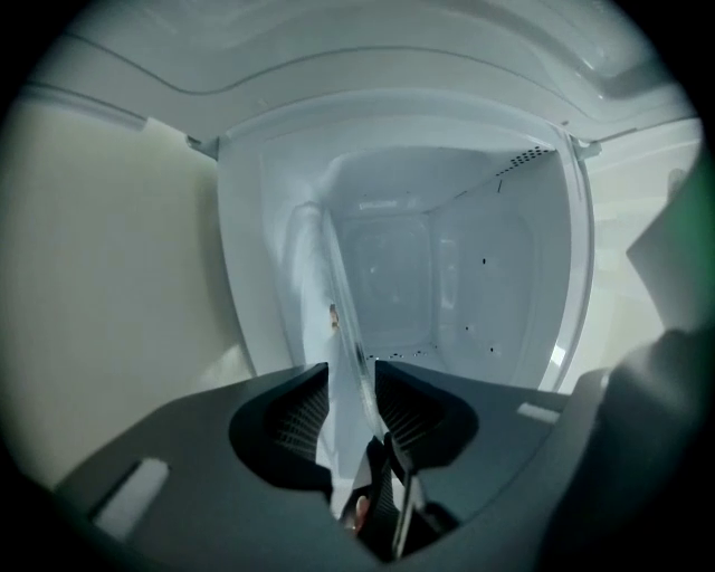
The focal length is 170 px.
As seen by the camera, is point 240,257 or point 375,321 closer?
point 240,257

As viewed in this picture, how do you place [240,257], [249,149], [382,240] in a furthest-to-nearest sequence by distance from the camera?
1. [382,240]
2. [240,257]
3. [249,149]

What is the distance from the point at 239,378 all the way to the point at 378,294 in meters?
0.250

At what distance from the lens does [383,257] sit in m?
0.298

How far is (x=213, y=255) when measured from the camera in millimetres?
99

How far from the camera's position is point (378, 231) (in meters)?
0.288

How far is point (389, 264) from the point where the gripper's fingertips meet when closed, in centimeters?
21.6

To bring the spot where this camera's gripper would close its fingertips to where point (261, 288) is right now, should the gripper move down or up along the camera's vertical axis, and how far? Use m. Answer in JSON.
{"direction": "up", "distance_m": 0.051}

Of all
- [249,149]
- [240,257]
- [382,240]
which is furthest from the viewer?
[382,240]

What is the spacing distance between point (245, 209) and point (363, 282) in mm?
234

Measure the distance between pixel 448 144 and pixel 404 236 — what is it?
0.203 m

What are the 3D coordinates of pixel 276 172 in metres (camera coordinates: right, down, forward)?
(-0.056, -0.078, 0.098)

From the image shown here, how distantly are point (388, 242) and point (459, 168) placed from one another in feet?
0.601

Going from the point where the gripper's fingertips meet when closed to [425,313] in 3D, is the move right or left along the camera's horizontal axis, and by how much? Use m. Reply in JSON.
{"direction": "right", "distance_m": 0.124}

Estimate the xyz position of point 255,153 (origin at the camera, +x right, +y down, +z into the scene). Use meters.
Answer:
(-0.065, -0.084, 0.082)

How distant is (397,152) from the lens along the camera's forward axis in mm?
102

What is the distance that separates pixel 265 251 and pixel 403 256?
9.52 inches

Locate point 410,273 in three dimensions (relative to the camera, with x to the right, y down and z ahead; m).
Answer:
(0.098, -0.021, 0.300)

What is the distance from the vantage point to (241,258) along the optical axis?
105mm

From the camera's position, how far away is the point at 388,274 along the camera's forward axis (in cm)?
30.3

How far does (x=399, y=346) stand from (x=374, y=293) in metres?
0.120

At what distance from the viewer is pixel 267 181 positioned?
3.77 inches

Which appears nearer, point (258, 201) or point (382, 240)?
point (258, 201)

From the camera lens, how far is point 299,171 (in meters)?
0.113

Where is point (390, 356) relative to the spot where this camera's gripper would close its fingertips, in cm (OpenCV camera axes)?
(5.7, 8.7, 19.9)

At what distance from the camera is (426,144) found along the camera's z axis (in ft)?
0.293

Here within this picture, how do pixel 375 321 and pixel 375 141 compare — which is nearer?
pixel 375 141
